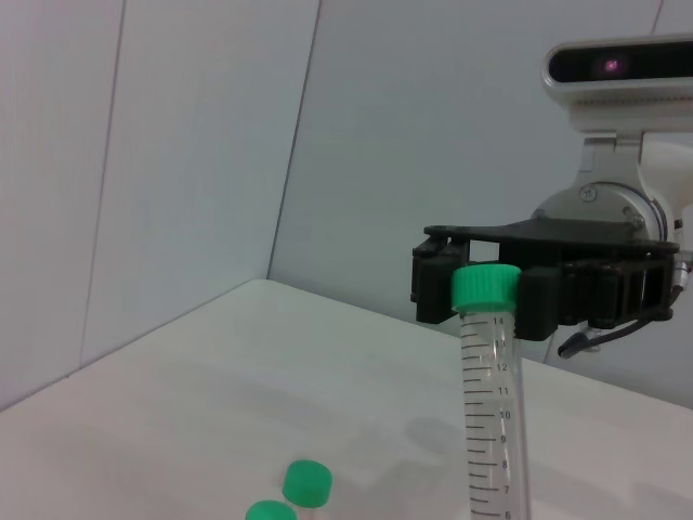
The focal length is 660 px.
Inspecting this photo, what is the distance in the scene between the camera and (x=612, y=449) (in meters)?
0.653

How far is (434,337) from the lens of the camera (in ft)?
2.790

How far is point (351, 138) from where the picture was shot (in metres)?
0.861

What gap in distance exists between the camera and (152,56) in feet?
1.738

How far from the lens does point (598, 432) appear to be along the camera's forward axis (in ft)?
2.240

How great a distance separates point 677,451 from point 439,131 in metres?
0.443

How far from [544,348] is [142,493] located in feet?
1.890

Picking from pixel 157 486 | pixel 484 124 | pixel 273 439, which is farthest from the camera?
pixel 484 124

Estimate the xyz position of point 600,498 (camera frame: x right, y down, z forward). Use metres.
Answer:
(0.217, 0.196, 0.554)

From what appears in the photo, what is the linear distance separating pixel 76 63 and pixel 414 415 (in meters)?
0.415

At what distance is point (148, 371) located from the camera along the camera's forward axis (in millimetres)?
595

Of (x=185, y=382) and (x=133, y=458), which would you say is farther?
(x=185, y=382)

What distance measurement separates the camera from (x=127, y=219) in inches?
22.29

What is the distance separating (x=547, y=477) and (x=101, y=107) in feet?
1.541

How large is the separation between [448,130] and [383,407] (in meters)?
0.370

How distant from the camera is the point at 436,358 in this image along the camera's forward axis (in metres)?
0.785

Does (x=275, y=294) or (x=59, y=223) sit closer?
(x=59, y=223)

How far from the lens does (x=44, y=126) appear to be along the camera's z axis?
44.2 centimetres

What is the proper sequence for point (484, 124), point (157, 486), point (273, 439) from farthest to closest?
point (484, 124) > point (273, 439) > point (157, 486)

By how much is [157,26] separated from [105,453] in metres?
0.326

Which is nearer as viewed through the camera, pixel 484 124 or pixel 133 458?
pixel 133 458

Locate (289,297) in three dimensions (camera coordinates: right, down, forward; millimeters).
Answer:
(-65, 45, 873)

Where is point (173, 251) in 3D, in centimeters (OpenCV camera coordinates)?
(-16.5, -1.1, 66.1)
